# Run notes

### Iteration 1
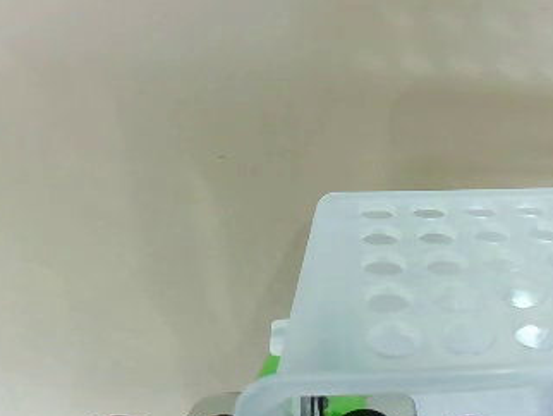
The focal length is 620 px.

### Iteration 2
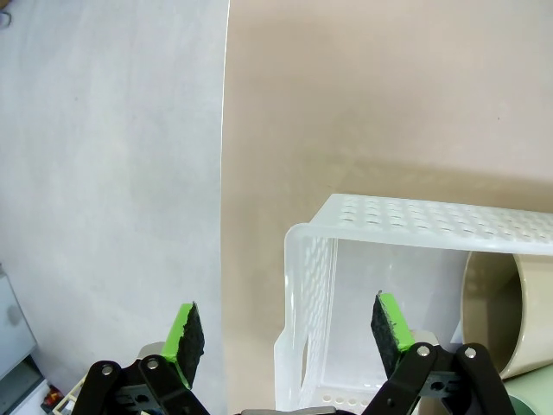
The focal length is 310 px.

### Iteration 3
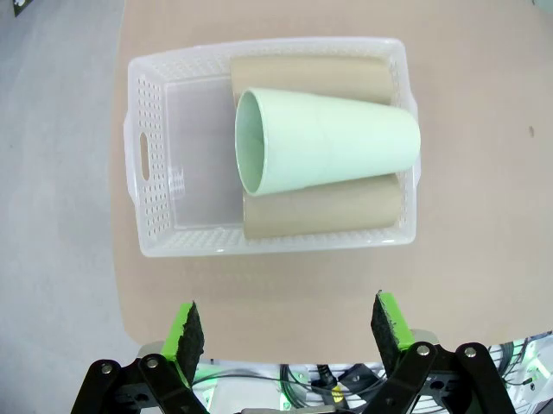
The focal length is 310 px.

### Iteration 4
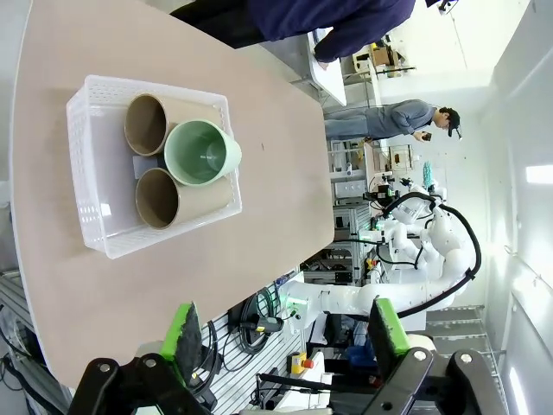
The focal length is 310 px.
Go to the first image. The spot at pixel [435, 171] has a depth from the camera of 6.4 in.
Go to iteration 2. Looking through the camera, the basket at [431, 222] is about 5.3 in away.
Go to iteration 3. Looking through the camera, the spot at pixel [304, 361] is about 16.2 in away.
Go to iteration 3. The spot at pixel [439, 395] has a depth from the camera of 3.4 in.
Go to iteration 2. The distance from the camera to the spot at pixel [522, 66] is 5.0 in.
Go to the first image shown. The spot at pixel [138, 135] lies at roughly 6.7 in from the camera.
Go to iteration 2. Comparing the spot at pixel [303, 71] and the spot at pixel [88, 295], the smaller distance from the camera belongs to the spot at pixel [303, 71].
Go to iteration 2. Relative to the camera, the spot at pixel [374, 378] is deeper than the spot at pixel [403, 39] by 3.8 in.
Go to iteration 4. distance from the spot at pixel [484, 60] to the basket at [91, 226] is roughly 176.1 in
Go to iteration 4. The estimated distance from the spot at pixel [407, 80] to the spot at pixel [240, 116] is 156.4 in.
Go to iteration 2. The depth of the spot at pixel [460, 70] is 5.6 in.
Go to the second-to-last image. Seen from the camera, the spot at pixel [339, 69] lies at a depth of 11.0 in.
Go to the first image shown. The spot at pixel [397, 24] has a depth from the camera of 5.7 in.
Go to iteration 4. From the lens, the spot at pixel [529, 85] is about 86.5 in away.
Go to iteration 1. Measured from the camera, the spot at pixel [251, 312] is 7.7 in away.
